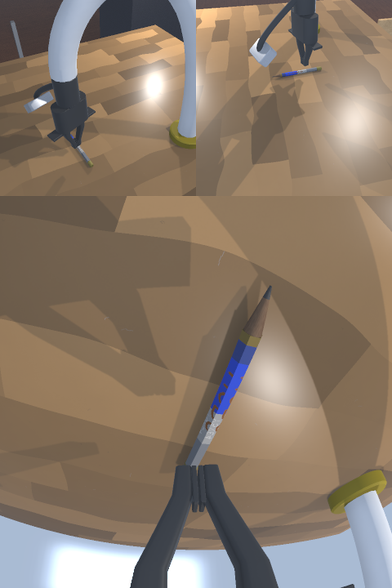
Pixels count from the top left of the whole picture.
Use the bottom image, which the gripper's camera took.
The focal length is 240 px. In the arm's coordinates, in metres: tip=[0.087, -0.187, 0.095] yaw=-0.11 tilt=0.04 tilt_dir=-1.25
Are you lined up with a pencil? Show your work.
Pencil: at (231, 379)
Going straight down, the gripper lands at: (192, 421)
Gap right in the picture ~ 0.017 m
Gap up in the picture ~ 0.039 m
Picture right, in the arm's axes = (cos(yaw), sin(yaw)) = (cos(-0.11), sin(-0.11)) = (0.994, -0.110)
Picture up, in the arm's axes = (-sin(yaw), cos(yaw)) = (0.110, 0.994)
Move = gap right * picture right + gap up * picture up = 0.017 * (0.994, -0.110) + 0.039 * (0.110, 0.994) = (0.021, 0.037) m
New position = tip + move = (0.087, -0.187) + (0.021, 0.037) = (0.108, -0.150) m
Length of the move = sqrt(0.021**2 + 0.037**2) = 0.043 m
Lined up (within 0.02 m)? 0.043 >= 0.02, so no
